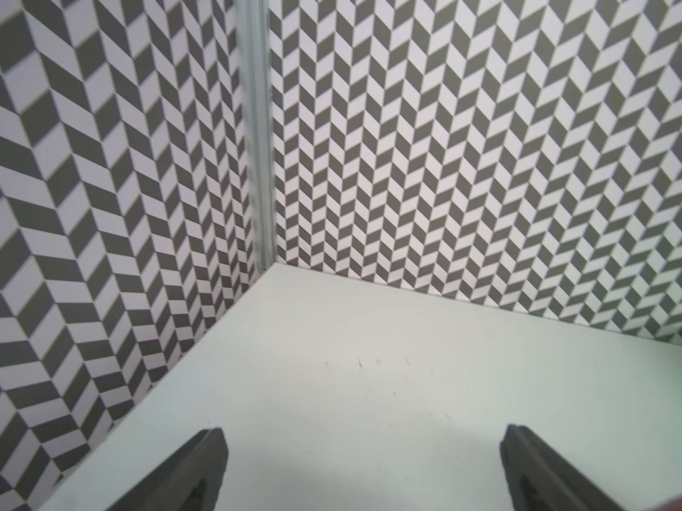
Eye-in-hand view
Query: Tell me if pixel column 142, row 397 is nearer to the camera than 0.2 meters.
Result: no
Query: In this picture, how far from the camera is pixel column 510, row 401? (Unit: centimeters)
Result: Around 32.2 centimeters.
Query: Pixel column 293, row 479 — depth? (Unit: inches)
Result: Approximately 9.0 inches.
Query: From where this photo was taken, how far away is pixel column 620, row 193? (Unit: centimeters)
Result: It's roughly 39.4 centimeters from the lens.
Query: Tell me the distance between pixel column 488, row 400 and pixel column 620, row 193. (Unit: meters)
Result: Estimated: 0.320 meters.
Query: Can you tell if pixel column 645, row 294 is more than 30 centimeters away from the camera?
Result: yes
